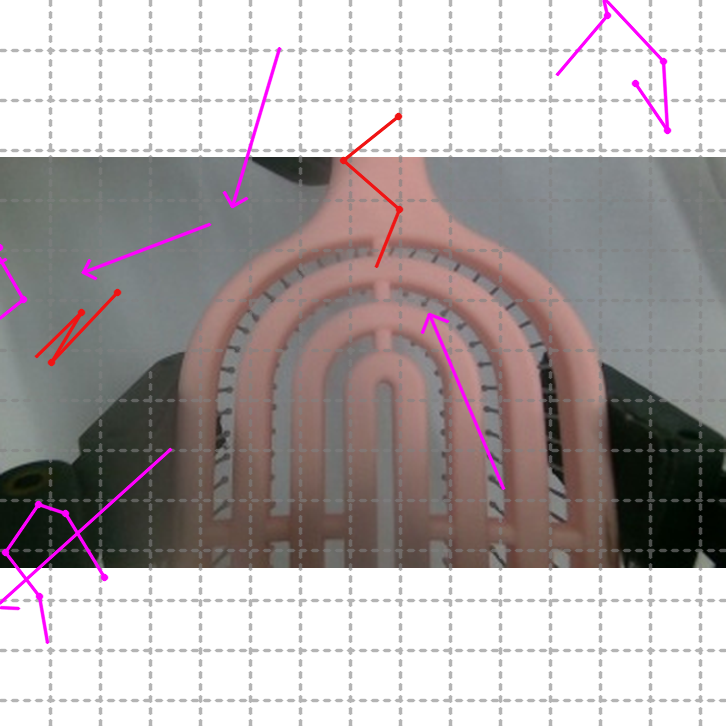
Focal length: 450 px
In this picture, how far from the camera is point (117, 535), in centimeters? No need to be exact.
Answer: 6
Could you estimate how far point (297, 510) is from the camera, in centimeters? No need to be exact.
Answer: 7
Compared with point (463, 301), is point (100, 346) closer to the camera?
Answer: no
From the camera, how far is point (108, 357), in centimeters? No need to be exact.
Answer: 18
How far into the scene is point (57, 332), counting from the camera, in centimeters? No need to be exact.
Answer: 18
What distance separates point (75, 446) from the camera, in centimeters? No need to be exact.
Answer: 18
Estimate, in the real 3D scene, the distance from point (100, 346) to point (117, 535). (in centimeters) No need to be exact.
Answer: 14
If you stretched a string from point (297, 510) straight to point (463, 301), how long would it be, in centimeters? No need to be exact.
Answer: 4
